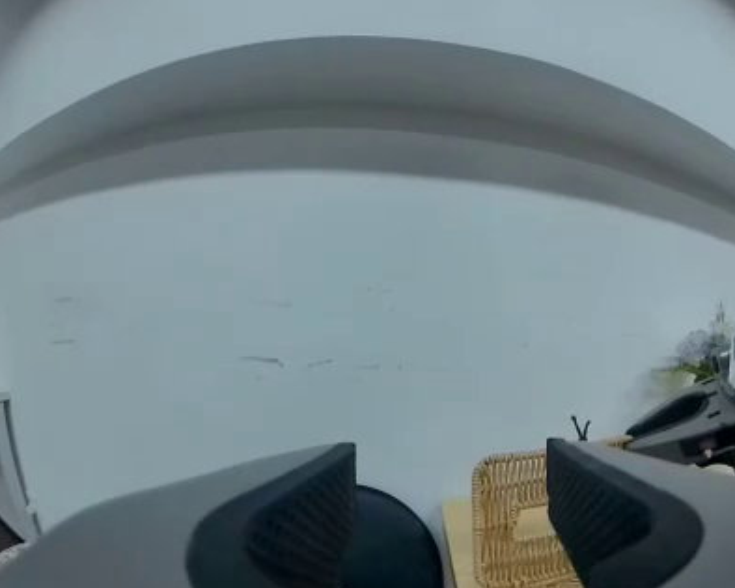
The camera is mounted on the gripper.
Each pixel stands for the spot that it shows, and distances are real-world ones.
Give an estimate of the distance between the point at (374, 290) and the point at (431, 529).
A string stretched from the point at (374, 290) to the point at (431, 529) would measure 439 millimetres.
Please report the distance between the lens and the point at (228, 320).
The point at (228, 320) sits 504 millimetres from the camera.
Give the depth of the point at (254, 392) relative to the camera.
From the viewpoint of this photo, the point at (254, 392) is 480 millimetres away.
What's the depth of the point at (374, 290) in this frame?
Along the camera's viewing axis, the point at (374, 290) is 478 millimetres out.
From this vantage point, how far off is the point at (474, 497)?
The distance from the camera to the point at (474, 497) is 188 millimetres.
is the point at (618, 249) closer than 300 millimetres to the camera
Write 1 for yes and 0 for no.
0
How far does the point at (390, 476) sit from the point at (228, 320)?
The distance separating the point at (228, 320) and the point at (390, 476) is roughly 391 millimetres.
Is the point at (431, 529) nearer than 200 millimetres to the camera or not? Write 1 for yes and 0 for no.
0
